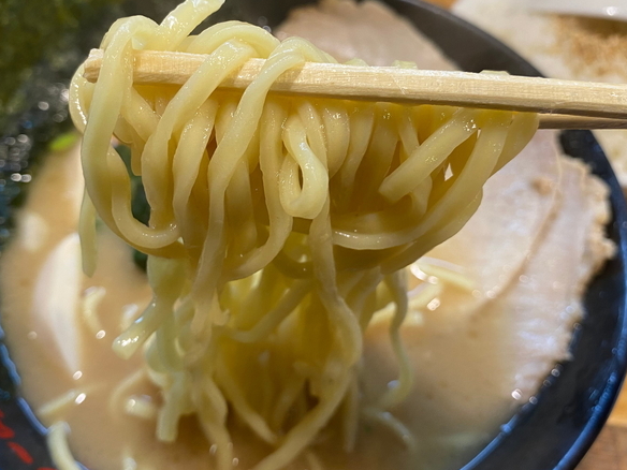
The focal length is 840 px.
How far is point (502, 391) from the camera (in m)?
0.200
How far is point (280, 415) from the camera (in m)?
0.188
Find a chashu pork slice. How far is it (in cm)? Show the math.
Pixel: (505, 324)
Edges: (410, 429), (608, 202)
Size in the image = √((608 − 410)² + (429 − 202)²) = 301 px
True size ≈ 7.5 cm
Depth = focal length × true size / size in the image = 840 × 7.5 / 301 = 20.9 cm
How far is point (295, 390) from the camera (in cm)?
18.6
